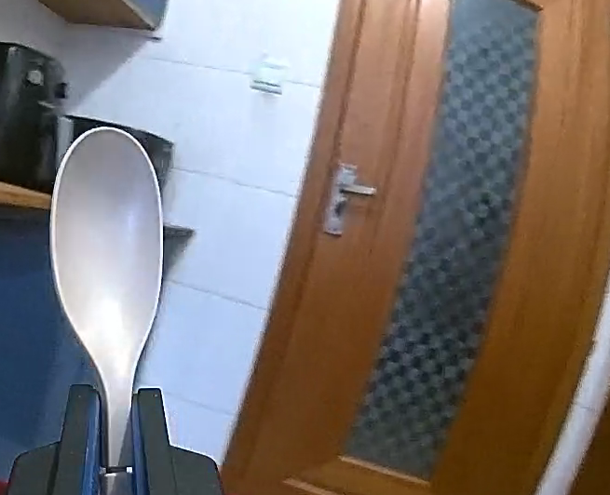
Would point <105, 40> be more than 10 ft from the camera in this shot? Answer yes or no. No.
Give me the range from the camera to the pale plastic spoon at <108, 250>. 0.4 ft.
Is point <7, 137> more remote from the camera than point <90, 91>? Answer yes or no. No.
From the camera, how far is point <184, 25>? 5.0 ft.
closer to camera: point <34, 150> or point <457, 257>? Point <34, 150>.
What's the depth of point <55, 129> in this frame? 3.3 ft.
